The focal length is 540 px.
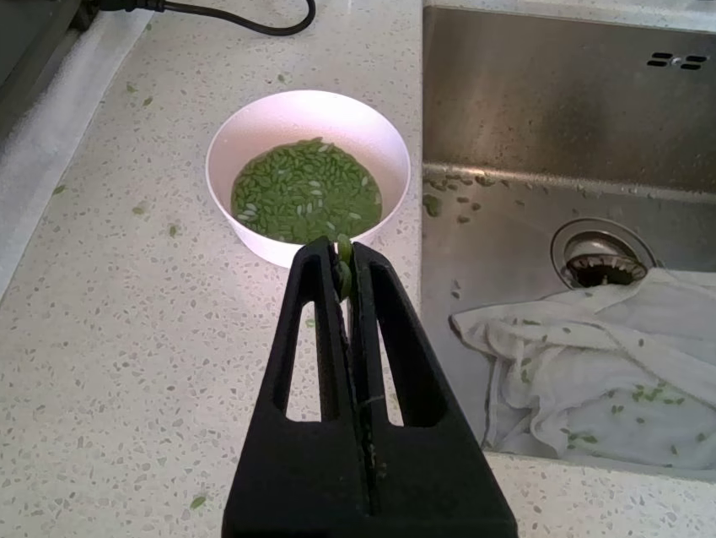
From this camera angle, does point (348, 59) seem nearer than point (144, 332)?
No

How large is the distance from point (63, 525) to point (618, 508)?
0.939 ft

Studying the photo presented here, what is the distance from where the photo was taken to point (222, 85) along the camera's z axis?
44.0cm

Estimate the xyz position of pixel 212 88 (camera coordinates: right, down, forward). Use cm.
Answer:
(-12.1, -14.8, 43.8)

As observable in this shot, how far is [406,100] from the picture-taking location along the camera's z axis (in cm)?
45.1

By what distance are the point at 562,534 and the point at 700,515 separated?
7.2cm

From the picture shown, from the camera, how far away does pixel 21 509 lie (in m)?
0.266

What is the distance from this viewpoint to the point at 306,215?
36.6 cm

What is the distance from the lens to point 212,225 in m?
0.370

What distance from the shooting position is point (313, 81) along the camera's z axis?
1.482ft

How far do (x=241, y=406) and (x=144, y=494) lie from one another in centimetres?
6.9

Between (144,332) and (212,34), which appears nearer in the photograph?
(144,332)

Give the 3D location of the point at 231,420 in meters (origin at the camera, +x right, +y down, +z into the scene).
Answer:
(-0.073, 0.086, 0.303)

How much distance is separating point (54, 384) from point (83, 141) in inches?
7.67

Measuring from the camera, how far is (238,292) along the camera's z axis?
345 millimetres

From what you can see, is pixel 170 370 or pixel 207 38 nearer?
pixel 170 370

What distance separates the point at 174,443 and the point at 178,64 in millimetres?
317

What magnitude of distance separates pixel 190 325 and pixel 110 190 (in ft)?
0.420

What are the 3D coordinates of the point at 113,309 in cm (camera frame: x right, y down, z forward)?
(-15.6, 2.6, 33.0)

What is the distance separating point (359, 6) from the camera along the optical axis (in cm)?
50.5

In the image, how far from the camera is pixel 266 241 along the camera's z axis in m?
0.323
